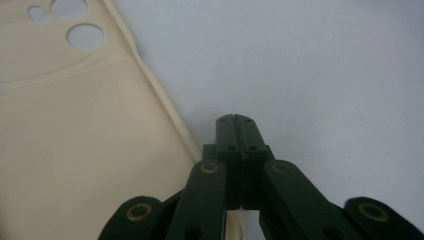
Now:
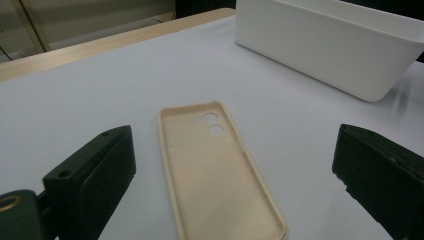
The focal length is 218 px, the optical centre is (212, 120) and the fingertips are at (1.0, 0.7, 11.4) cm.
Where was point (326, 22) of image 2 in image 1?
out of view
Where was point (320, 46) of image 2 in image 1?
out of view
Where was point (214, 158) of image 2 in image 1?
[88, 102]
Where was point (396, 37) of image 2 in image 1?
out of view
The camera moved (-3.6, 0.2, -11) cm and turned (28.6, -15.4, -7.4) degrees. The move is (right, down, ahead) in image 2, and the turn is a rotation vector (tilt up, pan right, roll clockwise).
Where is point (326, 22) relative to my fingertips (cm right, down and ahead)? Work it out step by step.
Match in image 1: out of view, so can't triangulate
Estimated depth: about 28.8 cm
Right of the camera: about 15.3 cm
Down from the camera: about -13.1 cm
Offset = (right, down, depth) - fingertips = (15.3, -13.1, 28.8) - (1.0, 0.7, 11.4) = (14.3, -13.8, 17.4) cm
Between the fingers? no
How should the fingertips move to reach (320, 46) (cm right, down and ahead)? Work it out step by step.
Match in image 1: out of view, so can't triangulate
Estimated depth: about 31.0 cm
Right of the camera: about 15.5 cm
Down from the camera: about -10.6 cm
Offset = (right, down, depth) - fingertips = (15.5, -10.6, 31.0) - (1.0, 0.7, 11.4) = (14.5, -11.3, 19.6) cm
Between the fingers? no
